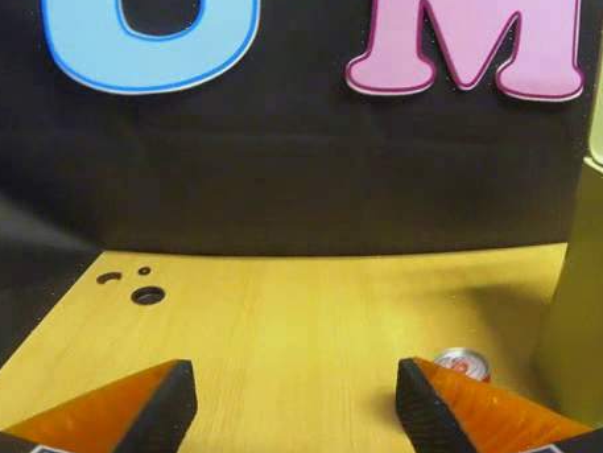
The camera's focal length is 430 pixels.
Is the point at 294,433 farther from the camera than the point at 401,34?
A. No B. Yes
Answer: A. No
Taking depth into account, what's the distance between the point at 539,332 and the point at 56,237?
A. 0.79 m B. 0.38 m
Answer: A. 0.79 m
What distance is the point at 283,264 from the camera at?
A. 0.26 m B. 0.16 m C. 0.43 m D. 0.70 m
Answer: D. 0.70 m
